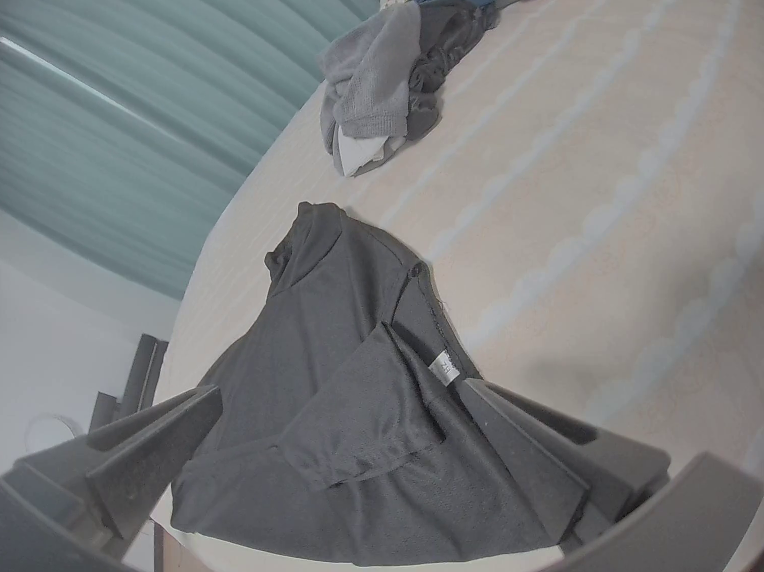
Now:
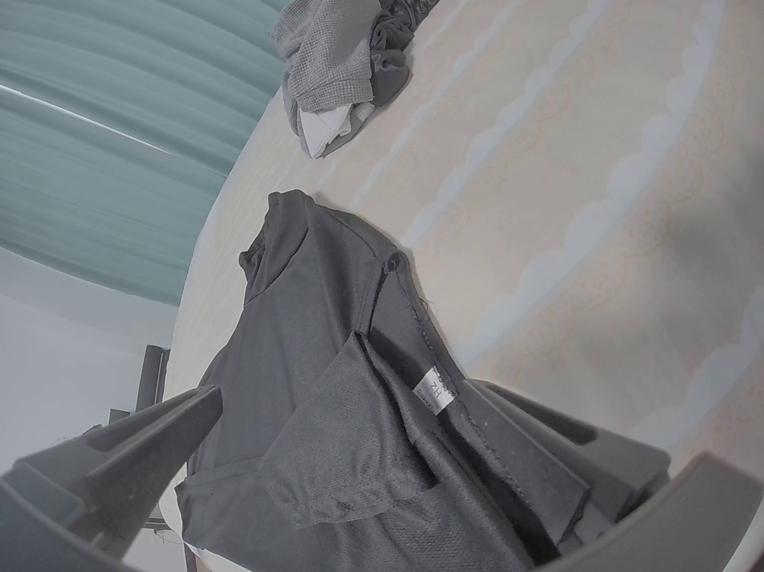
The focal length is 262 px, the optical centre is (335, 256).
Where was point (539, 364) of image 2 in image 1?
[522, 348]
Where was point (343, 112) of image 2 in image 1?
[380, 142]
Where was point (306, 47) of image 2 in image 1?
[356, 81]
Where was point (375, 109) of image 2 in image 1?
[406, 142]
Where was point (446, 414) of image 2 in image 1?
[454, 386]
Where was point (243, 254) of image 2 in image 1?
[269, 254]
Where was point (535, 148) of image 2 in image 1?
[532, 194]
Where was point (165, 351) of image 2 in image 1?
[160, 342]
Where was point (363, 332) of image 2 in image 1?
[387, 323]
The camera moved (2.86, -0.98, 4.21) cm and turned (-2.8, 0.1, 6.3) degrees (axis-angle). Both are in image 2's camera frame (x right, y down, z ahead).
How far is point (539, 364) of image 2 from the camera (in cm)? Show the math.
Same point in image 1: (522, 348)
Lens distortion: too large to triangulate
Estimated depth ~ 8.5 cm
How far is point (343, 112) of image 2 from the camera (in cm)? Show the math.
Same point in image 1: (380, 142)
Lens distortion: too large to triangulate
Estimated depth ~ 23.9 cm
